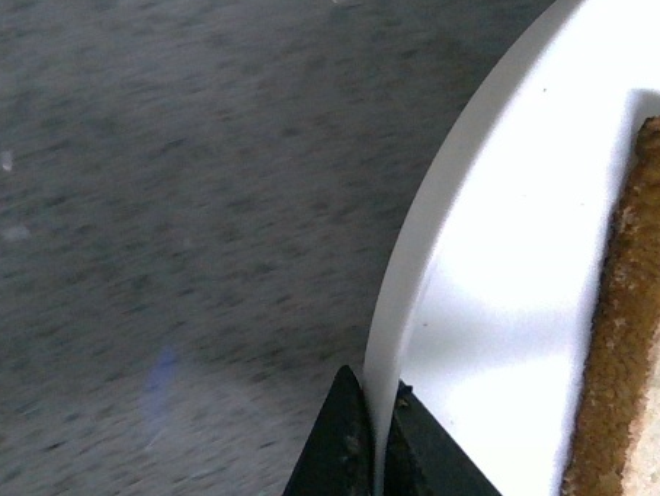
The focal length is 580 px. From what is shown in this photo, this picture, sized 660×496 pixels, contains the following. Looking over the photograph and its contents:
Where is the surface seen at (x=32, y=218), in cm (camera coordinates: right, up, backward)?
(-6.3, 0.6, -12.1)

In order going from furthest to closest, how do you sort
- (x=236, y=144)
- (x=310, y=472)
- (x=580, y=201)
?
1. (x=236, y=144)
2. (x=580, y=201)
3. (x=310, y=472)

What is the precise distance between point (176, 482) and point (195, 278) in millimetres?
53

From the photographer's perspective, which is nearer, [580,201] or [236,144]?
[580,201]

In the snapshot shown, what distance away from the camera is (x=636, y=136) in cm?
12.5

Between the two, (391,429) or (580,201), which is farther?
(580,201)

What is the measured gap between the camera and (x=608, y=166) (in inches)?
4.82

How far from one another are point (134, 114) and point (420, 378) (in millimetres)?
84

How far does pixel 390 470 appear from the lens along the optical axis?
80 millimetres

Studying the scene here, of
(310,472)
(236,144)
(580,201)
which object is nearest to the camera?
(310,472)

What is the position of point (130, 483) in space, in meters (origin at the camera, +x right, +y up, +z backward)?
(-0.049, -0.058, -0.137)

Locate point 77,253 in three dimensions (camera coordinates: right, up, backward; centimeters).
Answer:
(-5.6, -0.1, -12.6)

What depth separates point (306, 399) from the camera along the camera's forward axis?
6.22 inches

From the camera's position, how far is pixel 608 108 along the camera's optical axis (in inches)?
4.59

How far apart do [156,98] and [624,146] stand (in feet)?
0.332

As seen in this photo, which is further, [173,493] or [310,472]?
[173,493]

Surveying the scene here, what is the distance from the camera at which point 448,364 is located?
0.111 meters

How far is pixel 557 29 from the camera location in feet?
0.266

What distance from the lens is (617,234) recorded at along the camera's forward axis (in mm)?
128

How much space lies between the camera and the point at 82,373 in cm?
12.9

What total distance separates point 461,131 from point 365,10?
0.284 ft

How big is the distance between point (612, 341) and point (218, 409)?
0.311ft

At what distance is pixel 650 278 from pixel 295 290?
0.082 meters
